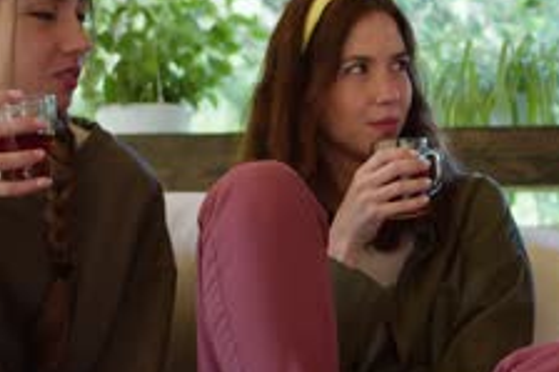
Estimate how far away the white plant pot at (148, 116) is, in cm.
318.4
